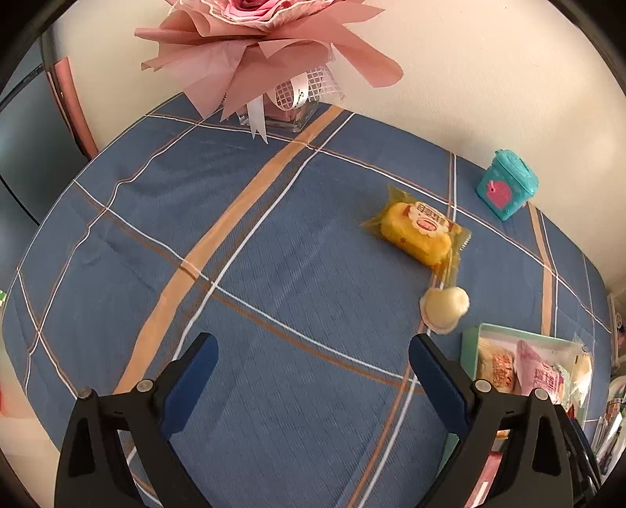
point [287, 203] distance to camera:
9.7 inches
point [420, 369] depth from viewpoint:
3.5 inches
point [349, 350] to point [287, 203] dist:
6.3 inches
shallower of point [337, 383] and point [249, 192]:
point [337, 383]
point [348, 133] distance from viewpoint:
12.7 inches
